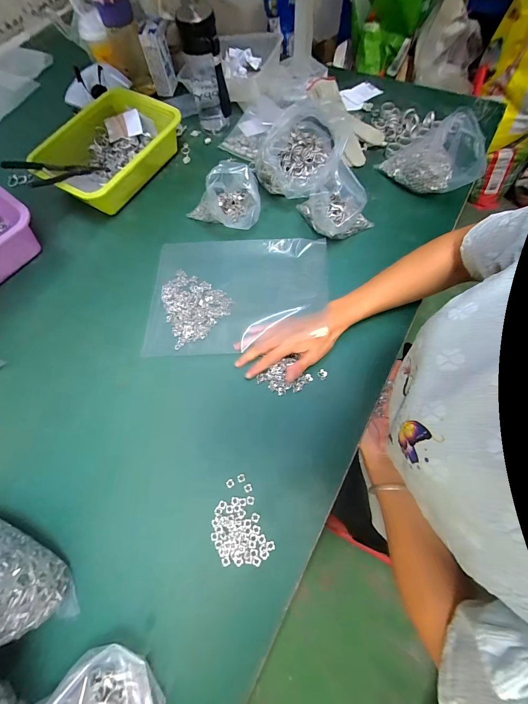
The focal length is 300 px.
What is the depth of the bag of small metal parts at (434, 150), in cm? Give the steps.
Opposite edges: (382, 172), (473, 111)
Actual span ≈ 19.3 cm
Apparent span = √((473 − 382)² + (172 − 111)²) = 110 px
Distance from the camera = focal length × actual span / apparent span = 300 × 19.3 / 110 = 52.6 cm
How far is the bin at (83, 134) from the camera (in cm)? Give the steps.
Opposite edges: (64, 191), (157, 100)
Actual span ≈ 26.3 cm
Apparent span = √((157 − 64)² + (191 − 100)²) = 130 px
Distance from the camera = focal length × actual span / apparent span = 300 × 26.3 / 130 = 60.7 cm
